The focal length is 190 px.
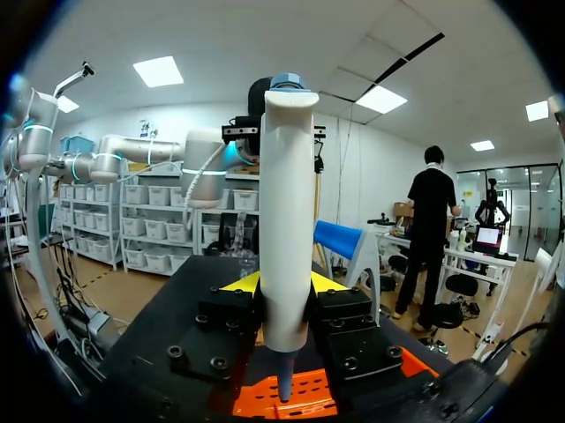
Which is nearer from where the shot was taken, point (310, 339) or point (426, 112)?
point (310, 339)

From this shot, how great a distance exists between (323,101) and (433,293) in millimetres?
2769

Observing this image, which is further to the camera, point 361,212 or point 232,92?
point 361,212

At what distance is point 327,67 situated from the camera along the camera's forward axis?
5.387 ft

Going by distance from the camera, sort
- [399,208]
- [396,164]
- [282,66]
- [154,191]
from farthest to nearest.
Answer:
1. [396,164]
2. [399,208]
3. [154,191]
4. [282,66]

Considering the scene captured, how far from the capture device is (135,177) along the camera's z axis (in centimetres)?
212.5

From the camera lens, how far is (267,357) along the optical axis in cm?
28.7

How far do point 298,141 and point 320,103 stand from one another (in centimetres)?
295.8

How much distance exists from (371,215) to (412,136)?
1978mm

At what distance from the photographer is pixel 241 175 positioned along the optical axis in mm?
2076

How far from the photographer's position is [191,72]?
65.35 inches

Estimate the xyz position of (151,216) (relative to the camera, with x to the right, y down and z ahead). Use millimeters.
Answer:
(-1998, 154, 2239)

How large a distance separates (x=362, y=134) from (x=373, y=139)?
273mm

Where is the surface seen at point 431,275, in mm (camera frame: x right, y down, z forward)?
(1175, 563, 1090)

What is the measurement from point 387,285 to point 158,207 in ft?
8.634

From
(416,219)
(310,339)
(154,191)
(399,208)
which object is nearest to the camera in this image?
(310,339)

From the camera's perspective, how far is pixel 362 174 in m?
3.017

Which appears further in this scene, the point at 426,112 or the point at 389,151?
the point at 389,151

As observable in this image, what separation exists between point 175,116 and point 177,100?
11.00 inches

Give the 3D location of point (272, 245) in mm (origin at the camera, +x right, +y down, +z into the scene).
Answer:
(-6, 17, 79)

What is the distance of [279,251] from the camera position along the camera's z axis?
0.078m

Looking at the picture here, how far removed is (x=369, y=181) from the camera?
3.051m

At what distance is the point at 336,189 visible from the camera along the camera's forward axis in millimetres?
2891
